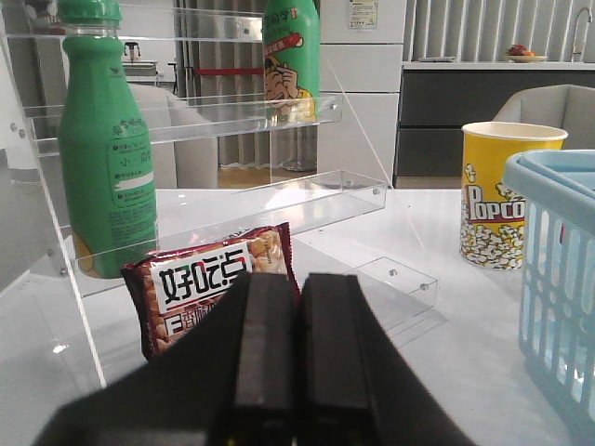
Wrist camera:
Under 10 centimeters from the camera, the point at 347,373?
yes
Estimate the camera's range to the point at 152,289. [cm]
32.4 centimeters
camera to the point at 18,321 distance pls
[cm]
48.3 centimeters
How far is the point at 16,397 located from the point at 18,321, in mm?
128 millimeters
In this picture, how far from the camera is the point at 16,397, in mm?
376 millimeters
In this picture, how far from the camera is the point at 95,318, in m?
0.491 meters
